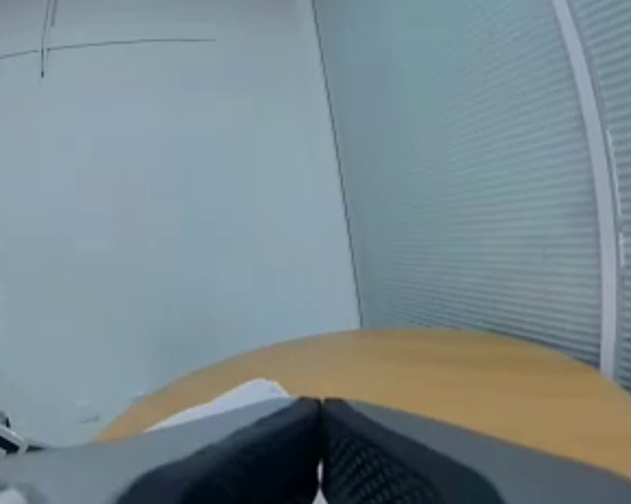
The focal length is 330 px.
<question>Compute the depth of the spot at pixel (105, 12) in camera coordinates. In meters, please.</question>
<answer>About 1.35 metres.</answer>
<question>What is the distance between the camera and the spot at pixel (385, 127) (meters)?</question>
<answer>Depth: 1.17 metres.</answer>
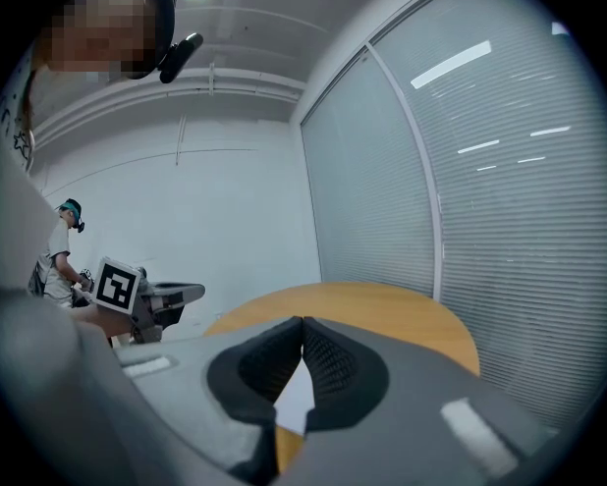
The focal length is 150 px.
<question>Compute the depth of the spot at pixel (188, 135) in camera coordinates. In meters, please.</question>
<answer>About 1.25 metres.</answer>
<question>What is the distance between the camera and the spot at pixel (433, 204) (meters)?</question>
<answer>Depth: 0.55 metres.</answer>
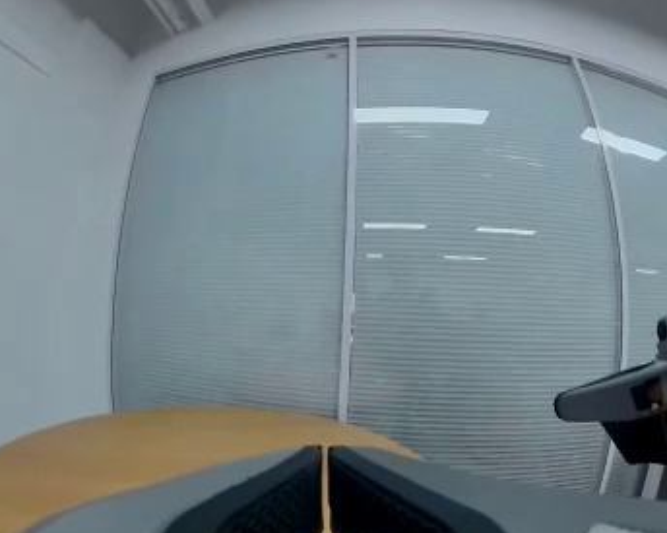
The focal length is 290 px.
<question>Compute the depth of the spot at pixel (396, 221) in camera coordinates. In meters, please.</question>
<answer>About 1.08 metres.</answer>
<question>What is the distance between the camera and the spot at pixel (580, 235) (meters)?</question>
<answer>Depth: 0.97 metres.</answer>
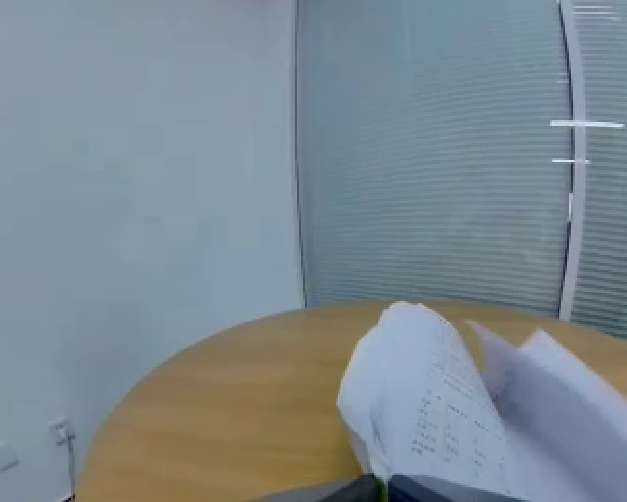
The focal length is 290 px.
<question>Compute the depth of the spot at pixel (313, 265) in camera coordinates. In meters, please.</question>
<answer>About 1.37 metres.</answer>
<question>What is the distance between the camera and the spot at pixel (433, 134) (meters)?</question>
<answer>Depth: 0.95 metres.</answer>
